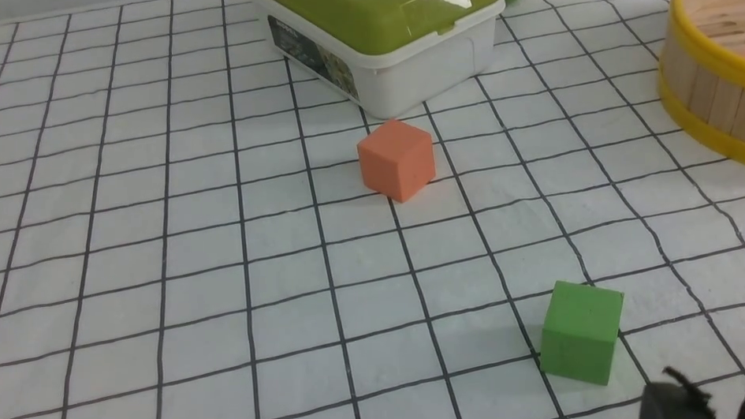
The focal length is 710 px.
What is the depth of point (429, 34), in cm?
49.8
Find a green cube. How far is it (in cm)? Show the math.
Position in the image: (582, 314)
Edge pixels: (570, 377), (590, 286)
Size in pixels = √((590 − 570)² + (377 − 286)²) = 93 px
Actual size ≈ 4.7 cm
Distance = focal length × actual size / size in pixels = 710 × 4.7 / 93 = 35.9 cm
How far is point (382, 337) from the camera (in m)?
0.387
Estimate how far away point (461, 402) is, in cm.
35.3
